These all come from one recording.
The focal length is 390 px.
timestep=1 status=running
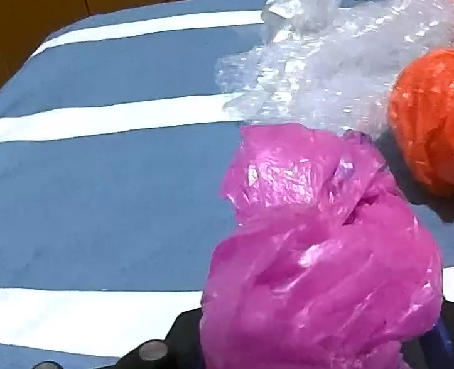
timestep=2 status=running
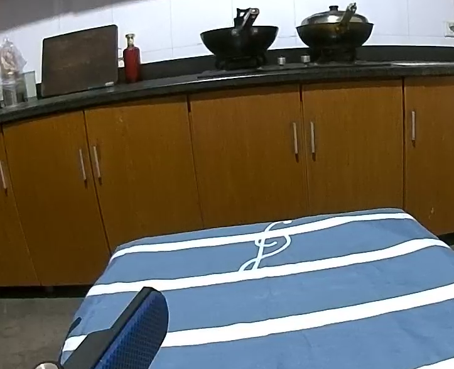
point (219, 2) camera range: 1687 millimeters
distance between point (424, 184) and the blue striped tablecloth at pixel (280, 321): 1146 millimeters
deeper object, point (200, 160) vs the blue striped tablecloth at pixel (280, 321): point (200, 160)
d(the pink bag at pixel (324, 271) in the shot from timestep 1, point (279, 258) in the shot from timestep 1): 10 millimeters
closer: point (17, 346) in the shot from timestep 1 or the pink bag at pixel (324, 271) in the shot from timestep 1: the pink bag at pixel (324, 271) in the shot from timestep 1
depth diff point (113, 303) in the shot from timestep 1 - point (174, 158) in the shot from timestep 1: -52 millimeters
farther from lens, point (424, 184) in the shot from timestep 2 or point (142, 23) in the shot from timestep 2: point (142, 23) in the shot from timestep 2
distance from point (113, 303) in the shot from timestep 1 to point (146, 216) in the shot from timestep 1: 45 millimeters
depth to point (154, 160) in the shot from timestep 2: 1320 millimeters
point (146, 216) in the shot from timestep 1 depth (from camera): 177 millimeters
